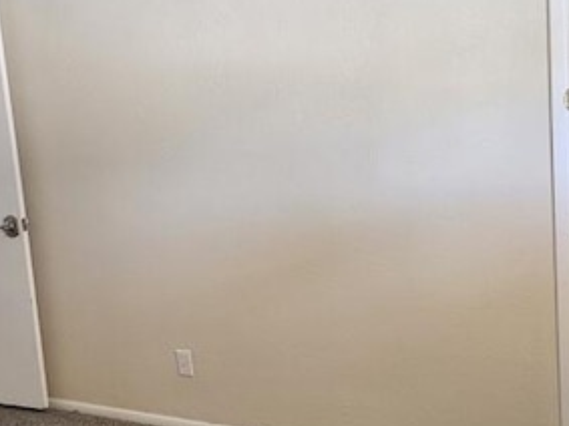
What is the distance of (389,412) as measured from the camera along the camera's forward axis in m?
3.01

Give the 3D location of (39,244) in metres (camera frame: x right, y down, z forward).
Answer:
(-1.12, 0.14, 3.45)

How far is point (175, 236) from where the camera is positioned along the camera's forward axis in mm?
3171

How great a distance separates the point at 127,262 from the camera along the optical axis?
10.8ft

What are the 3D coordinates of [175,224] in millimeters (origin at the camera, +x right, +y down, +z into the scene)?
(-448, 45, 3157)

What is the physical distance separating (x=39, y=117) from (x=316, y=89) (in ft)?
4.18

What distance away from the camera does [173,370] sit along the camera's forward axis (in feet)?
10.9

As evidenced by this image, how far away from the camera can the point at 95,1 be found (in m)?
3.07

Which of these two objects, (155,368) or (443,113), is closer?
(443,113)

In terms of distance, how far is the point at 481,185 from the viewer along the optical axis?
269 cm

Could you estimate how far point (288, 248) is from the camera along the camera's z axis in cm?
300

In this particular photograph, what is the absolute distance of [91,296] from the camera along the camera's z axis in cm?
341

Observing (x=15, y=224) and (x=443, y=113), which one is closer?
(x=443, y=113)

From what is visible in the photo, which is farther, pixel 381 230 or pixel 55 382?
pixel 55 382

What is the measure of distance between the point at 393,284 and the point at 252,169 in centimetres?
66

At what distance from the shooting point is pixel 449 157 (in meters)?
2.71

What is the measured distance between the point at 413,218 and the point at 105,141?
1292mm

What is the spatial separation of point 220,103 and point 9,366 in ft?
5.37

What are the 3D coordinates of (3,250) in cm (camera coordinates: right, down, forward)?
(-127, 17, 339)

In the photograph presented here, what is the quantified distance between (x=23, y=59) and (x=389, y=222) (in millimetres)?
1702

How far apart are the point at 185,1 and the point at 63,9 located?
1.90ft
